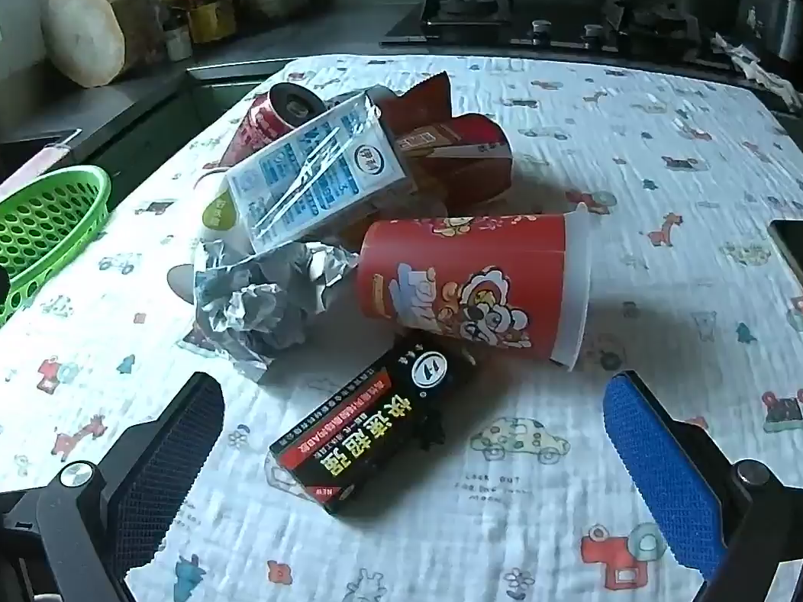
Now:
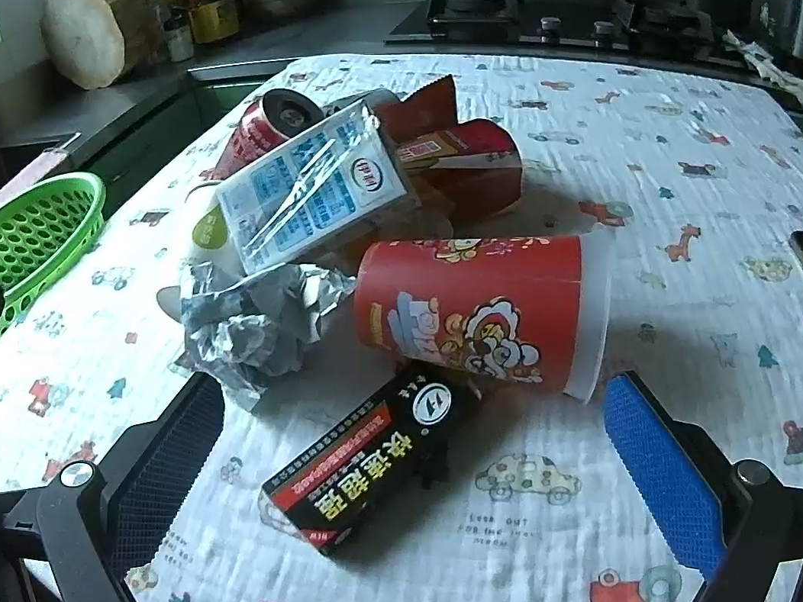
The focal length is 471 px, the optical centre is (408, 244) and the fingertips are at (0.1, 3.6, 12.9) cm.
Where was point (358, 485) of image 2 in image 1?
[361, 443]
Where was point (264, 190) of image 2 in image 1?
[272, 174]
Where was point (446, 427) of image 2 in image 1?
[443, 392]
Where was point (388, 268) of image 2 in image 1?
[389, 243]
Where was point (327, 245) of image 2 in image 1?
[330, 226]
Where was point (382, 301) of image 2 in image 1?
[384, 272]
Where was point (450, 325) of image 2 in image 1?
[446, 293]
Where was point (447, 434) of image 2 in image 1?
[443, 400]
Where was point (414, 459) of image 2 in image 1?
[413, 421]
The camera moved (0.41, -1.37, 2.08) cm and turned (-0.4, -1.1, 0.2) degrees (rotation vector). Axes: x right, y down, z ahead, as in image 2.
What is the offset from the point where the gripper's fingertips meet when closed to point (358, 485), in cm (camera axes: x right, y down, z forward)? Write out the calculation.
In image 1: (361, 443)
Lens distortion: too large to triangulate
Estimated depth ≈ 18.9 cm
Right of the camera ≈ -2.2 cm
Down from the camera ≈ 10.7 cm
From the fingertips = (right, down, depth) − fingertips = (-2.2, 10.7, 18.9) − (0.1, 3.6, 12.9) = (-2.3, 7.1, 6.0) cm
Between the fingers? no
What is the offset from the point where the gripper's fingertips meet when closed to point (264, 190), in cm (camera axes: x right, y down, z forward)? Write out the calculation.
In image 1: (272, 174)
Lens distortion: small
Without the rotation = (272, 174) rotated by (0.4, 1.1, -0.2) degrees = (281, 171)
Disparity in y = 171 − 190 = -19 px
Pixels from centre = 171 − 244 = -73 px
Depth = (focal length × move down − pixels from centre × move ahead) ÷ disparity = (471 × (-1.37) − (-73) × 2.08) ÷ (-19) = (-645.27 − (-151.84)) ÷ (-19) = -493.43 ÷ (-19) = 26.0 cm
Right of the camera ≈ -8.3 cm
Down from the camera ≈ -3.1 cm
From the fingertips = (right, down, depth) − fingertips = (-8.3, -3.1, 26.0) − (0.1, 3.6, 12.9) = (-8.4, -6.7, 13.1) cm
Between the fingers? no
